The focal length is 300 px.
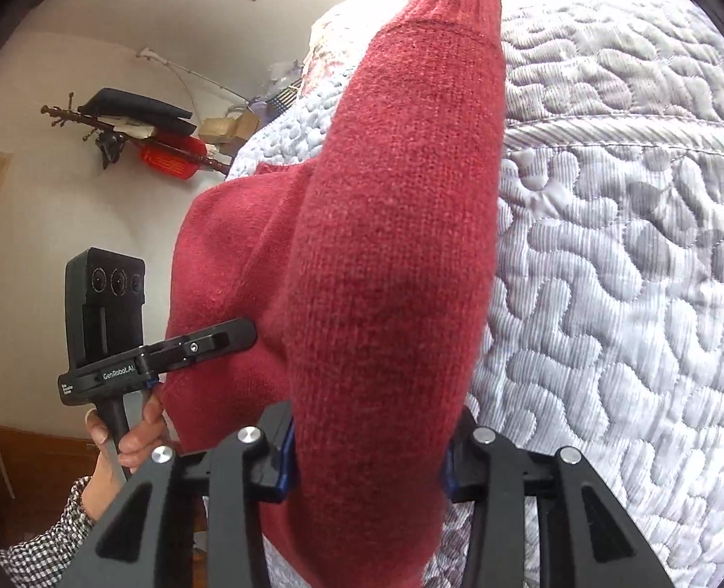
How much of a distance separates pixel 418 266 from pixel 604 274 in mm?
92

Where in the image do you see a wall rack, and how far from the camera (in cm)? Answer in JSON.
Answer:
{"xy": [136, 132], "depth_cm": 115.0}

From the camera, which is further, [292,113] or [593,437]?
[292,113]

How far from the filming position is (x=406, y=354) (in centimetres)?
7.7

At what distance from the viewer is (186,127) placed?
1.359m

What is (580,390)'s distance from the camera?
0.334 ft

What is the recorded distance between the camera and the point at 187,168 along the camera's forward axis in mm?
1596

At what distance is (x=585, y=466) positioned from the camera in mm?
56

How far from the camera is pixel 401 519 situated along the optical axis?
79 millimetres

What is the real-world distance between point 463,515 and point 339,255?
0.160 meters

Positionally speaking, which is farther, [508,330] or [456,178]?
[508,330]

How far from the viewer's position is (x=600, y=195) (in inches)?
3.87

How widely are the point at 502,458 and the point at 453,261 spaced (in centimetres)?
5.6

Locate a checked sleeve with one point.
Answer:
(48, 542)

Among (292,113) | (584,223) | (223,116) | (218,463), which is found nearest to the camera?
(218,463)

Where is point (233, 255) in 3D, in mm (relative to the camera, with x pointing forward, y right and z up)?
(179, -82, 25)

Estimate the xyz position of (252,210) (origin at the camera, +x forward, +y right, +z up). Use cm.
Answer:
(18.1, -7.1, 5.5)

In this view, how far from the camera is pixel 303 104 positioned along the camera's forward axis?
28.3 centimetres

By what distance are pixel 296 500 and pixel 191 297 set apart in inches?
6.09
